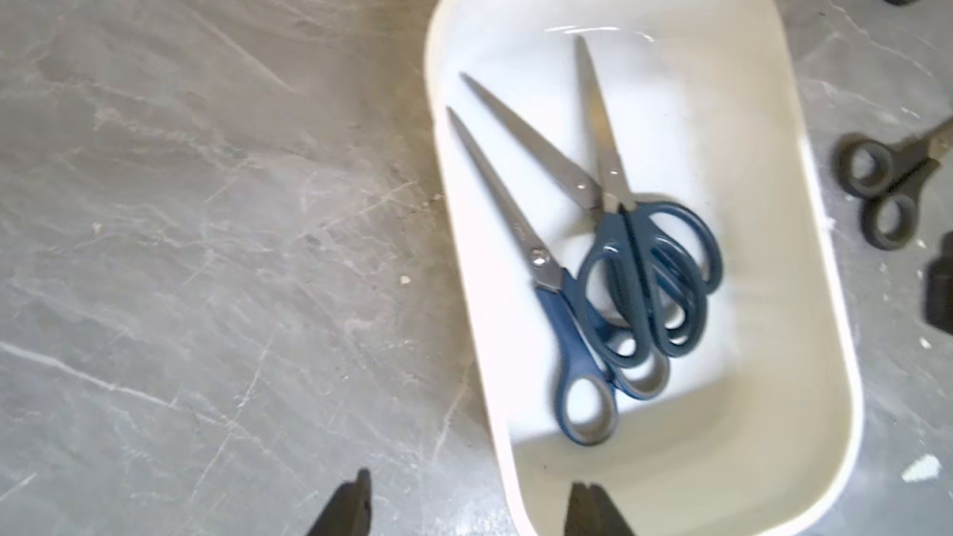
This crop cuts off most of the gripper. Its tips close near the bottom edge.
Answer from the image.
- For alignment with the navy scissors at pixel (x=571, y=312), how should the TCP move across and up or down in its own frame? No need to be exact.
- 0.06 meters right and 0.08 meters down
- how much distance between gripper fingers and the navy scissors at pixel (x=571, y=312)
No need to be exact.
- 0.18 meters
